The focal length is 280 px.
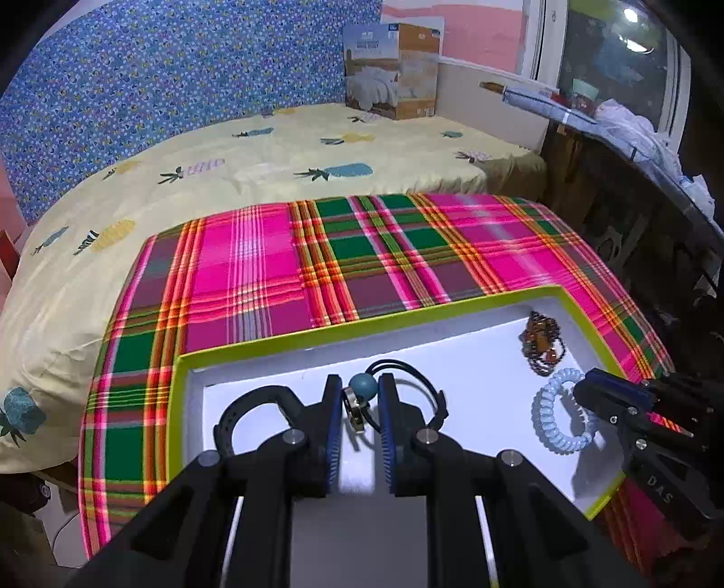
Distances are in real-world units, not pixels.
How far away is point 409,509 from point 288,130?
3.505 feet

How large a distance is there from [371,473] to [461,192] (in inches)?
25.63

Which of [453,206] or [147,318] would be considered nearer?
[147,318]

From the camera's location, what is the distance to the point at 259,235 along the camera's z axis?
25.3cm

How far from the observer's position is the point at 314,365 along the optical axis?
161 mm

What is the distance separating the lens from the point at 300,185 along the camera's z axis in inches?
19.40

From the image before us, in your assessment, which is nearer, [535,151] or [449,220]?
[449,220]

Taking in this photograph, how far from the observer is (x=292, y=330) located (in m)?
0.185

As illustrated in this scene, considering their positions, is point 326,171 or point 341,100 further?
point 341,100

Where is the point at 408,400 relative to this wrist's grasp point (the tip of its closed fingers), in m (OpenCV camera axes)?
(0.029, 0.017, 0.022)

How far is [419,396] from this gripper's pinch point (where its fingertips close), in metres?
0.046

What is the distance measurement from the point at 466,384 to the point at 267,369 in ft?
0.397

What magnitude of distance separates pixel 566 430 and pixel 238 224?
34.3 cm

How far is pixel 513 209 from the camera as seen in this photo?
329 millimetres

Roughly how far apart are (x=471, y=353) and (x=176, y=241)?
299mm

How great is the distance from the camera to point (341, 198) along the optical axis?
0.306 meters

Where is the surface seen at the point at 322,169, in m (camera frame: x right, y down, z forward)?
(-0.079, -0.313, 0.560)

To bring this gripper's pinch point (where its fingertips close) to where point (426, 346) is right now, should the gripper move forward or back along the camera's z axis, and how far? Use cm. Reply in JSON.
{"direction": "forward", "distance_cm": 4.7}

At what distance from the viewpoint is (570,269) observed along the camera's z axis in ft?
0.835

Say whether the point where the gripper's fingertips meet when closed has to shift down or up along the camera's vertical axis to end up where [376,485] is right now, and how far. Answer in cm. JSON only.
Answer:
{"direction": "down", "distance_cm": 5.3}

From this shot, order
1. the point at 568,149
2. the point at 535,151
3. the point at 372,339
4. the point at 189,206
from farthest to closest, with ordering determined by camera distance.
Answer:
the point at 535,151, the point at 568,149, the point at 189,206, the point at 372,339

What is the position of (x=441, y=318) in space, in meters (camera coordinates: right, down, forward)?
(0.052, 0.005, 0.168)

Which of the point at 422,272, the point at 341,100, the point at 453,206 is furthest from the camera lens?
the point at 341,100

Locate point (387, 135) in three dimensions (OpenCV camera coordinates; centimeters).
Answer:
(10.1, -60.6, 82.3)

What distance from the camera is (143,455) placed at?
113mm

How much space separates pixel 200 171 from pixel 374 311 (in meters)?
0.684

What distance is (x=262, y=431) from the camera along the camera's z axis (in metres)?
0.135
